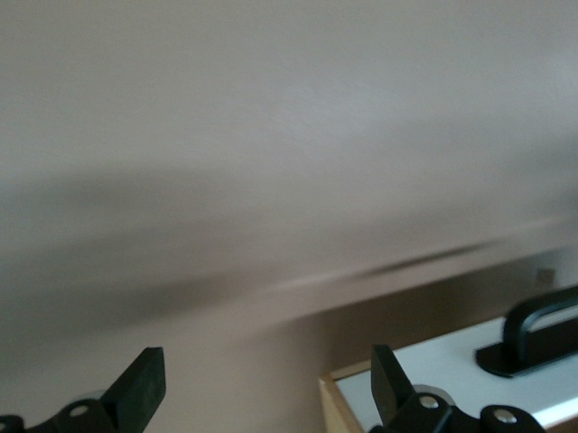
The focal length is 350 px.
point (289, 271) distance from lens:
32.8 centimeters.
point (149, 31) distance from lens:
25.6 centimeters.
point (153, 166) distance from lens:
27.6 centimeters.
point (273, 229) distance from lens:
31.5 centimeters.
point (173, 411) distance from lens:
32.7 centimeters.
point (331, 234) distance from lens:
33.2 centimeters.
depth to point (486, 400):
24.3 centimeters.
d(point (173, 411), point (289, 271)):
17.2 centimeters.
